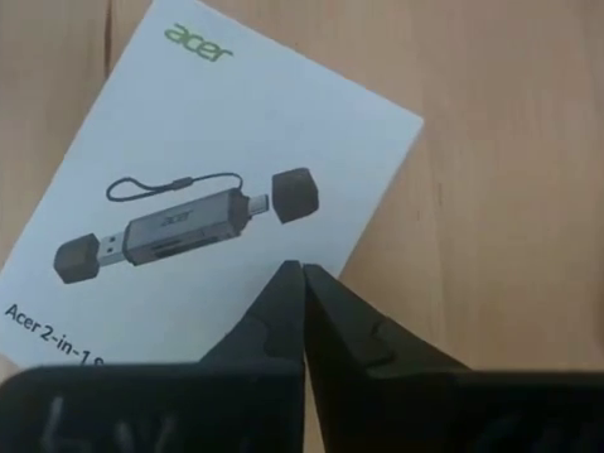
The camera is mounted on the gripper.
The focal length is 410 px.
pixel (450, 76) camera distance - 11.2 cm
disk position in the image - no disk in this image
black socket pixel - no black socket in view
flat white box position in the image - (196, 226)
